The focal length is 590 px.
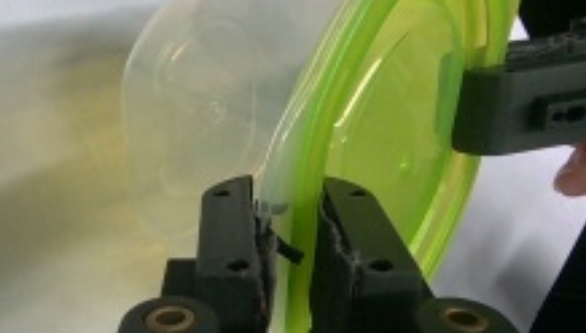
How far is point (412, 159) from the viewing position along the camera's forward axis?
18.1 cm

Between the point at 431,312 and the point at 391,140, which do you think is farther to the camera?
the point at 391,140

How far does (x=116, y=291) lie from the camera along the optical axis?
0.521ft

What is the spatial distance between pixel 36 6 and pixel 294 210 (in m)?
0.12

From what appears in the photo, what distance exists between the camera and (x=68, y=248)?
0.500 ft

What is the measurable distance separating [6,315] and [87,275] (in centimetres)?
2.5

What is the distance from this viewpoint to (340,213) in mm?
95

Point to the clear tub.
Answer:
(224,89)

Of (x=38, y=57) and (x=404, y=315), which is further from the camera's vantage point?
(x=38, y=57)

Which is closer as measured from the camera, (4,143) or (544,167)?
(4,143)

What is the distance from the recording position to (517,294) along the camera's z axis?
337 millimetres

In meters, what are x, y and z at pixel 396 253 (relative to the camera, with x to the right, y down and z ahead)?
(0.014, 0.012, 0.083)

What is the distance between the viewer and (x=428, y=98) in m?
0.17

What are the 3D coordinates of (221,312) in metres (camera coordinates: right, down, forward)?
(-0.010, 0.020, 0.077)

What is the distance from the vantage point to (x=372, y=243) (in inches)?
3.35

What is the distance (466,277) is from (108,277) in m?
0.20

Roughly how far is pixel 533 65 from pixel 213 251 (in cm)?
12.3

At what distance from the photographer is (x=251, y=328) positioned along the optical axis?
0.08 metres
